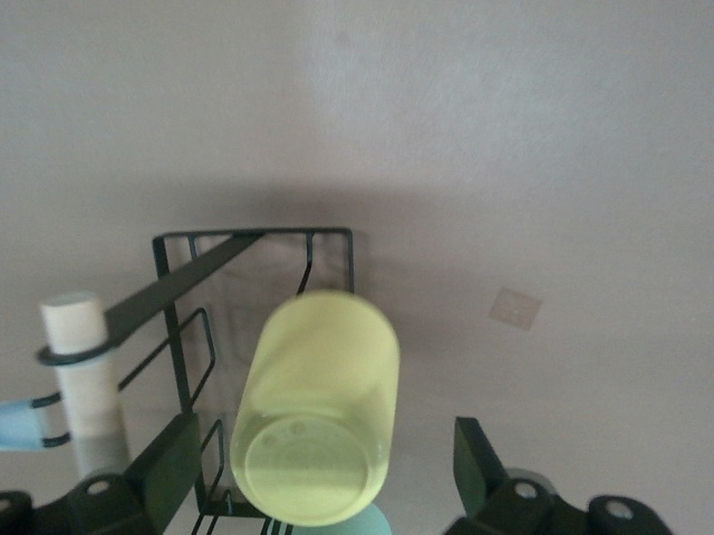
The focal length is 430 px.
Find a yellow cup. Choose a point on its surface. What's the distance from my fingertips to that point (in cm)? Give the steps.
Where the fingertips would meet: at (331, 426), depth ≈ 16.4 cm
Yellow cup: at (310, 443), depth ≈ 15.5 cm
Ahead = object depth − fingertip depth = 15.5 − 16.4 = -0.9 cm
Right of the fingertips ≈ -0.7 cm
Down from the fingertips ≈ 0.3 cm
Total distance = √(ahead² + right² + down²) = √((-0.9)² + (-0.7)² + 0.3²) = 1.2 cm
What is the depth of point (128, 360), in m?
0.32
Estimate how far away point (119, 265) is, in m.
0.30
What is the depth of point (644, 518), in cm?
9.3
